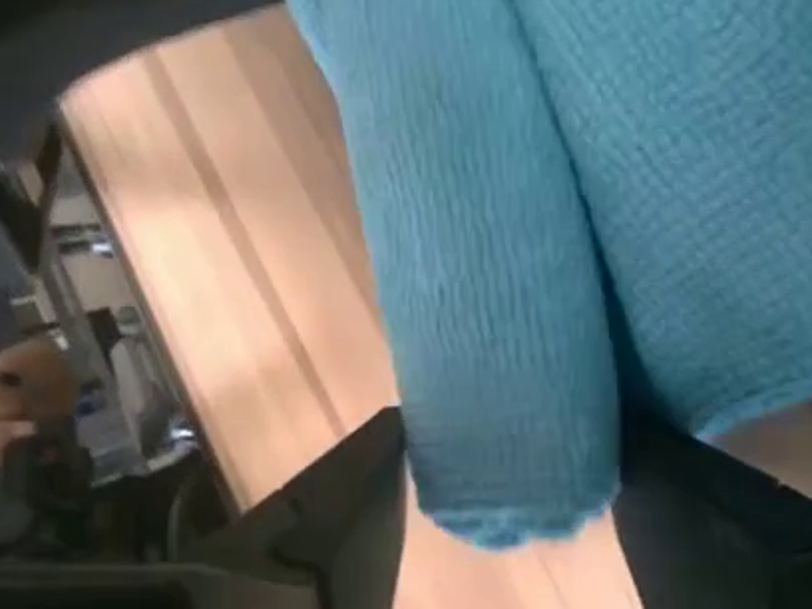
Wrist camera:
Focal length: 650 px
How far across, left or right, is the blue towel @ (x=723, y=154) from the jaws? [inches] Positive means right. +0.9
